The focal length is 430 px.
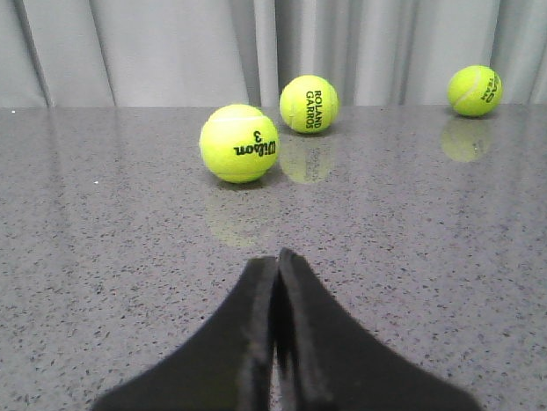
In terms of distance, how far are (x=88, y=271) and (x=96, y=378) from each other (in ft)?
0.288

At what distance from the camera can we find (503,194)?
35.8cm

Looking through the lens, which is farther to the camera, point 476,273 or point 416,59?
point 416,59

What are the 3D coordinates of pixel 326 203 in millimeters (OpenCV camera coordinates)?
(43, -1, 346)

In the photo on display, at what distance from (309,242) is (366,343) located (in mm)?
219

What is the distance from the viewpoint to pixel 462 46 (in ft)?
1.990

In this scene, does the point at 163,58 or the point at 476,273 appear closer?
the point at 476,273

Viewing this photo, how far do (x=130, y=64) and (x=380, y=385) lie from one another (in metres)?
0.634

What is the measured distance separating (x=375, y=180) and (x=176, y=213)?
17.7 centimetres

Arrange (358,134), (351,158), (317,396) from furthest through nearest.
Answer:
(358,134)
(351,158)
(317,396)

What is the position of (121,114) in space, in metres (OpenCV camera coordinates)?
(-0.212, -0.127, 0.601)

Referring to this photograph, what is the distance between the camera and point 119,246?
292mm

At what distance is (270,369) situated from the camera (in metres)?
0.086

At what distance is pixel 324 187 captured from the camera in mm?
374

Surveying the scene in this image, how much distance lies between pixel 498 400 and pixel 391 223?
0.150 metres

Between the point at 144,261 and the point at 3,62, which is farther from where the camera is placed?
the point at 3,62

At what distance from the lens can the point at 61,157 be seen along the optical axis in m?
0.450

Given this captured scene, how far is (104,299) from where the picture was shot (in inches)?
9.62

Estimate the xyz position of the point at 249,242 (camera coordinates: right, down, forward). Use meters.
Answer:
(-0.017, 0.025, 0.296)

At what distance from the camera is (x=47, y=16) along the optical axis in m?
0.571

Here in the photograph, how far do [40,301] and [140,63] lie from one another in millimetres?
452

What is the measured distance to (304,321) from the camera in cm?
8.4

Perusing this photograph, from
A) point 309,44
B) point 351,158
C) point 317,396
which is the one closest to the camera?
point 317,396
